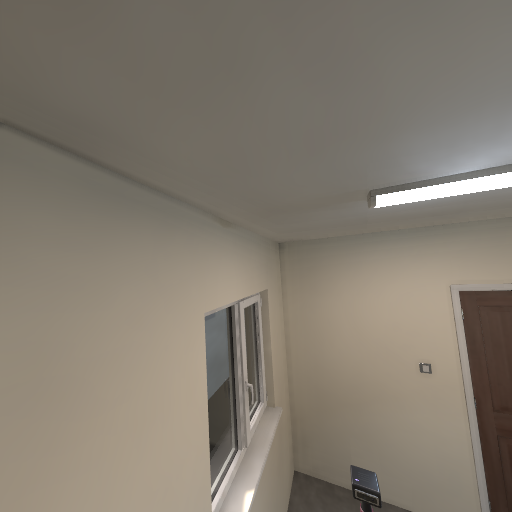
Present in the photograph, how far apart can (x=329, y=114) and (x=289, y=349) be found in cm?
226.1

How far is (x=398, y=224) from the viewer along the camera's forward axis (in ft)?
5.09

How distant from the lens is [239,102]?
0.34 m

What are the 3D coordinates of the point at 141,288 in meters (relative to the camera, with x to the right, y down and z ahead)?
(-0.365, 0.104, 0.578)

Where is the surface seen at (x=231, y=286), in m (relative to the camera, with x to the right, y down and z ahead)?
(-0.149, 0.185, 1.102)

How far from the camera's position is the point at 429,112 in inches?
15.22

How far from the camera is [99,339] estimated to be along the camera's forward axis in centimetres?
46.4

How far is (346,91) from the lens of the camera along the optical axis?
32.8 cm

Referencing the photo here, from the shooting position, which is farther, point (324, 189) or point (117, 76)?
point (324, 189)

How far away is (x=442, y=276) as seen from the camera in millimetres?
1656

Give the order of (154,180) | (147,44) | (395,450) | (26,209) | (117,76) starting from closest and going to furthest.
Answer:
(147,44) → (117,76) → (26,209) → (154,180) → (395,450)

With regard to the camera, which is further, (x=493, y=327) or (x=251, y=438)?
(x=493, y=327)

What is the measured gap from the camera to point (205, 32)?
9.30 inches

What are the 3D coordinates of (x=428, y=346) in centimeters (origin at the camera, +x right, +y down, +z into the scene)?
(158.9, 83.4, 166.9)

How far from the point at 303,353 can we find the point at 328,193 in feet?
6.26

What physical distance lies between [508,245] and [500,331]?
0.72m

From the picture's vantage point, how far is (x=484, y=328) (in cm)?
154.7

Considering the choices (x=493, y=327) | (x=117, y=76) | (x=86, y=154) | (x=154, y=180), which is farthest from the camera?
(x=493, y=327)

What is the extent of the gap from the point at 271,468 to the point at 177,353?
1580 mm

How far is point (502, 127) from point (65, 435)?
124.1 centimetres

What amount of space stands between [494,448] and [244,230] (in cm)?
270.3

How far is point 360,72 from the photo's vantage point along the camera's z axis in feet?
0.97

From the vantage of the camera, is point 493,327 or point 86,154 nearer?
point 86,154
